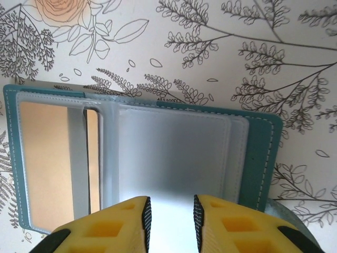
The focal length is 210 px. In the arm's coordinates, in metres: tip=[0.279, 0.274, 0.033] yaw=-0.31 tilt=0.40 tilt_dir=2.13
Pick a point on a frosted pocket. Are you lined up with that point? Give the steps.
Frosted pocket: pixel (174, 148)
Spot straight below the gripper: (181, 189)
Error right in the image: about -0.003 m
Error up in the image: about 0.023 m
Image right, in the arm's axes = (cos(yaw), sin(yaw)) = (cos(-0.31), sin(-0.31)) = (0.952, -0.305)
Image up, in the arm's axes = (-sin(yaw), cos(yaw)) = (0.305, 0.952)
Move = error right * image right + error up * image up = -0.003 * (0.952, -0.305) + 0.023 * (0.305, 0.952) = (0.004, 0.023) m
Goal = tip + move = (0.279, 0.274) + (0.004, 0.023) = (0.283, 0.297) m
Length of the move = sqrt(0.004^2 + 0.023^2) = 0.023 m
Lined up (within 0.02 m)? 0.023 >= 0.02, so no
